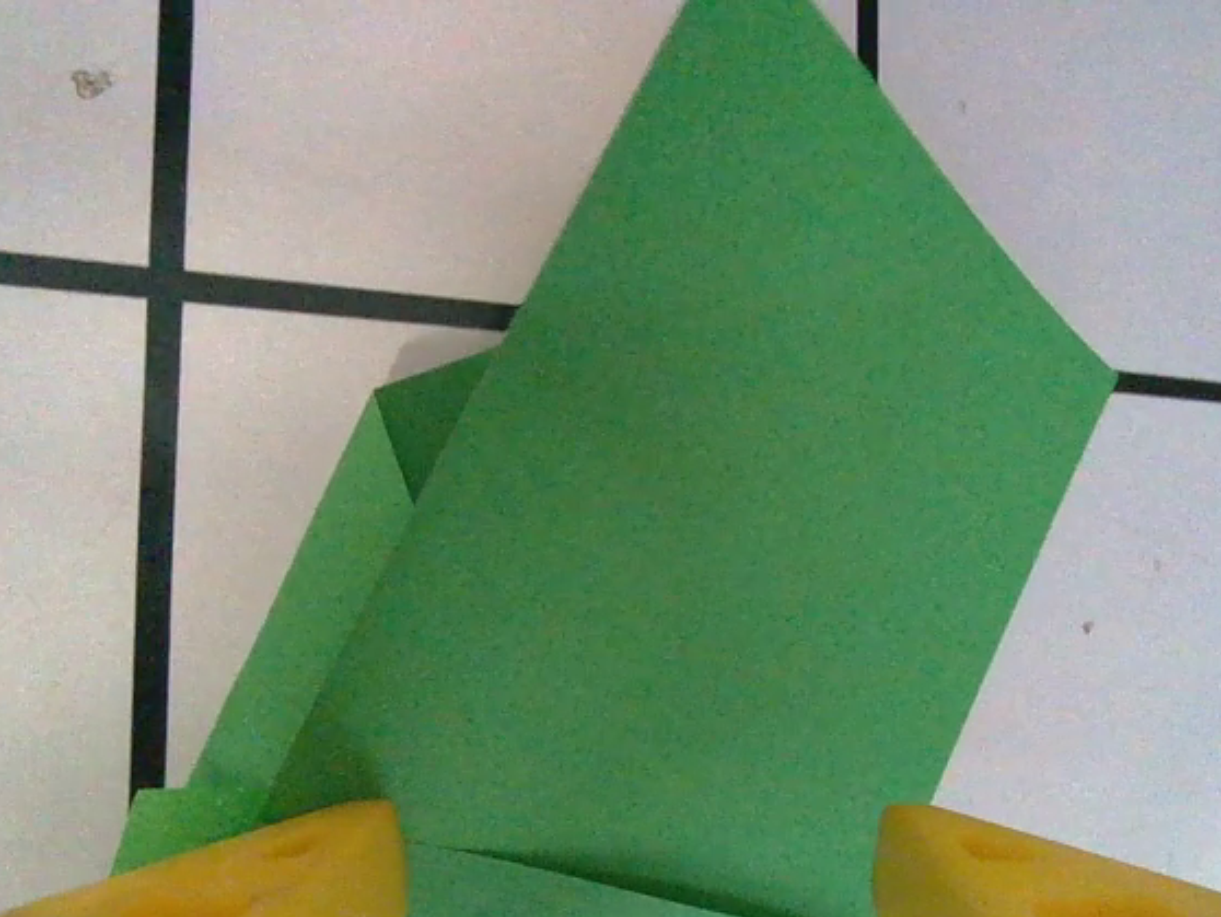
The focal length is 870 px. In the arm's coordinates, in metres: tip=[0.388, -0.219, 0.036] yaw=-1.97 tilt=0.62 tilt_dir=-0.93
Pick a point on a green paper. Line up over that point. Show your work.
Green paper: pixel (683, 618)
Where the gripper would land: (593, 810)
Error right in the image ≈ 0.011 m
Error up in the image ≈ 0.024 m
Image right, in the arm's axes = (cos(yaw), sin(yaw)) = (cos(-1.97), sin(-1.97)) = (-0.389, -0.921)
Image up, in the arm's axes = (-sin(yaw), cos(yaw)) = (0.921, -0.389)
Move = error right × image right + error up × image up = 0.011 × (-0.389, -0.921) + 0.024 × (0.921, -0.389) = (0.018, -0.019) m
Goal = tip + move = (0.388, -0.219) + (0.018, -0.019) = (0.406, -0.238) m
Distance to move = √(0.018² + (-0.019)²) = 0.026 m
Lined up already (within 0.02 m)? 0.026 ≥ 0.02, so no
